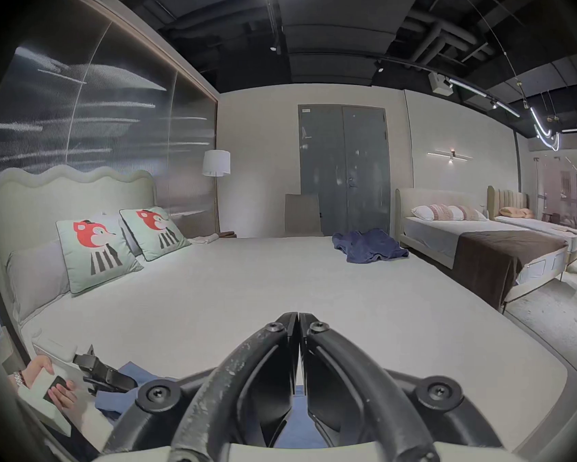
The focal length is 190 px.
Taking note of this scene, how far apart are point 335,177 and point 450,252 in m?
1.961

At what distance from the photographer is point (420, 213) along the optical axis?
2.339 meters

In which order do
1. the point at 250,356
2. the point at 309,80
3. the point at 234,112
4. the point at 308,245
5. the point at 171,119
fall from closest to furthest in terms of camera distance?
the point at 250,356 < the point at 308,245 < the point at 171,119 < the point at 309,80 < the point at 234,112

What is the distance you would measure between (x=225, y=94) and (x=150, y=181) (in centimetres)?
234.1

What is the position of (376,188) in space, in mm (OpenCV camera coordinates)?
(1399, -692, 2839)

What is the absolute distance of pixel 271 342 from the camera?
0.077 metres

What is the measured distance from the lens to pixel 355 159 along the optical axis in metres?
2.797

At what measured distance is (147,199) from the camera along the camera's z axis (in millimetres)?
1439

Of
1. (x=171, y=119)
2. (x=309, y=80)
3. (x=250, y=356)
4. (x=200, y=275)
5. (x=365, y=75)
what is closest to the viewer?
(x=250, y=356)

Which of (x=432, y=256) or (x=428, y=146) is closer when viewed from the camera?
(x=432, y=256)

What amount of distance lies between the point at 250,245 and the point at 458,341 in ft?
3.833

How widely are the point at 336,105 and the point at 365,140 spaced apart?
75.5cm

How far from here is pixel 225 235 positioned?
208.6cm

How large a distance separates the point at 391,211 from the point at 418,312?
9.376ft

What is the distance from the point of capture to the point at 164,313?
18.12 inches

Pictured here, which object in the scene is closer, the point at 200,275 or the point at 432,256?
the point at 200,275

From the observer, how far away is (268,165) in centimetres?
293.4

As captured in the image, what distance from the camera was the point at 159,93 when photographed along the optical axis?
4.794ft

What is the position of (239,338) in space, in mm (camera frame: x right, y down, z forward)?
(-111, 238, 382)

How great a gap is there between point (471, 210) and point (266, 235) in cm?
344.6

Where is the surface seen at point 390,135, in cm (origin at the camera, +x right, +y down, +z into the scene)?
(165.5, -157.6, 264.6)

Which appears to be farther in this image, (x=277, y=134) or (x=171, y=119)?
(x=277, y=134)

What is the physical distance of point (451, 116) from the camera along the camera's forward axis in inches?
92.80
